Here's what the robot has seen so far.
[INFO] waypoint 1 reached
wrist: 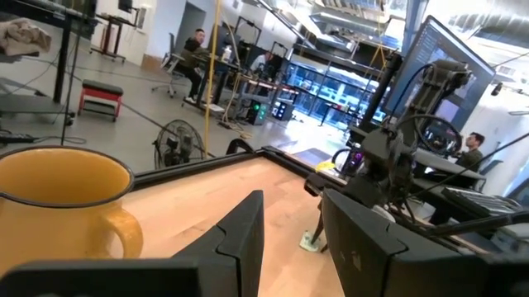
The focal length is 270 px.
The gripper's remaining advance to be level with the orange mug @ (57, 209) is 0.083 m.
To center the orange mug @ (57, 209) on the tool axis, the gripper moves 0.175 m left and 0.059 m down.
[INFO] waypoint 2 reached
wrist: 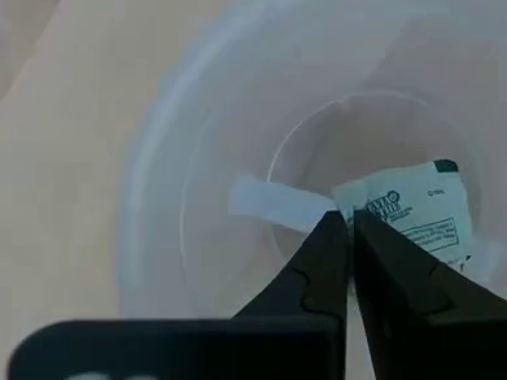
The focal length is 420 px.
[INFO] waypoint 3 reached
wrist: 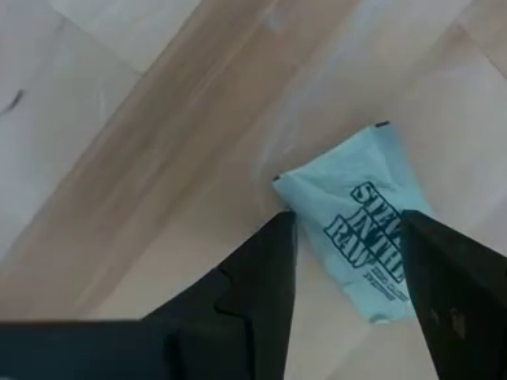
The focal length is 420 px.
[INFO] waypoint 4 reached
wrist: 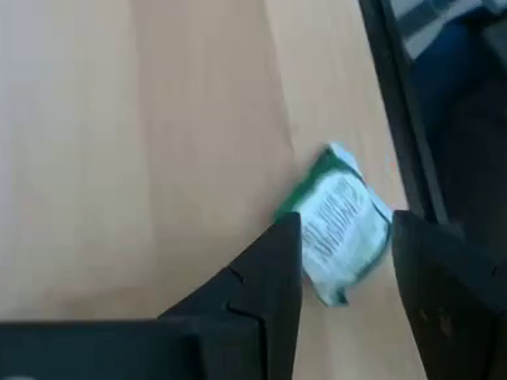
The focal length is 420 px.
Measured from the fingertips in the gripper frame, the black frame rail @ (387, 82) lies 0.016 m right, 0.030 m up and 0.036 m forward.
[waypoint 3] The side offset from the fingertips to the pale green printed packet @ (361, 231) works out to 0.005 m right.
